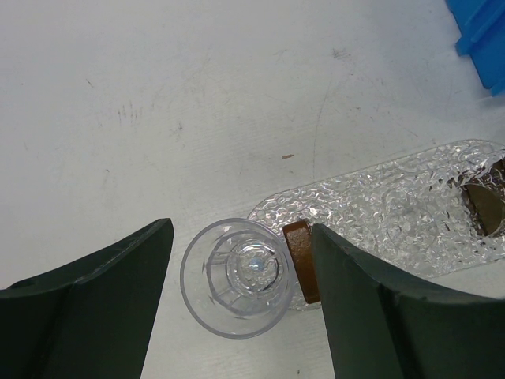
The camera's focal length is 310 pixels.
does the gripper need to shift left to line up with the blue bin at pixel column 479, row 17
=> no
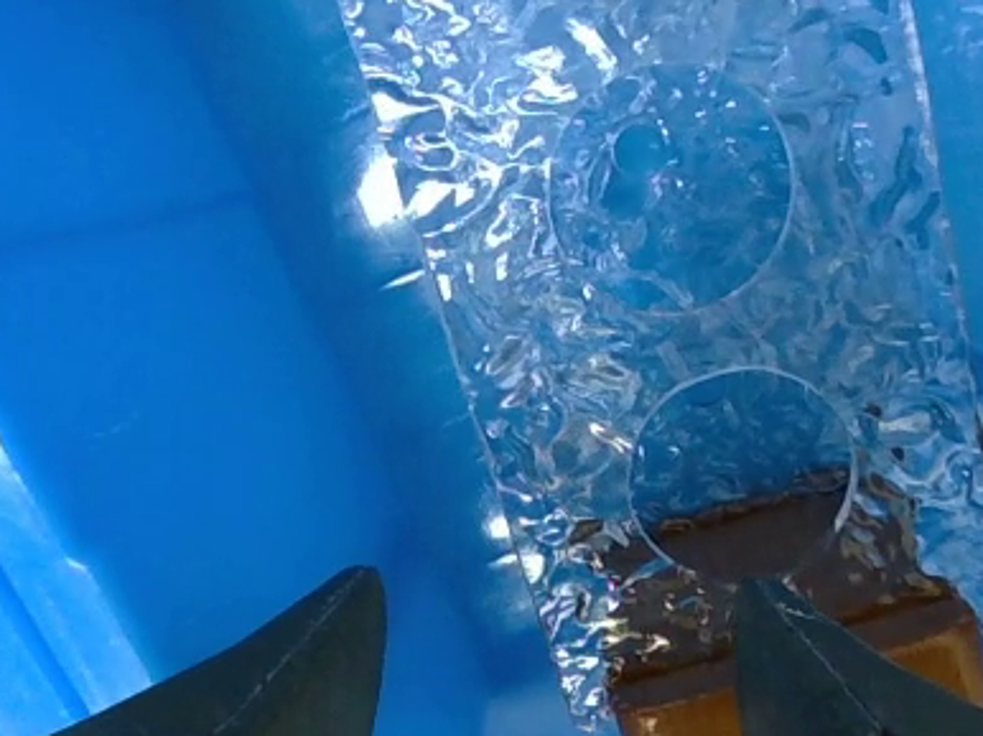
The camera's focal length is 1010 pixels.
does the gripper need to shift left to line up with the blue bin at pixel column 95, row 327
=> yes
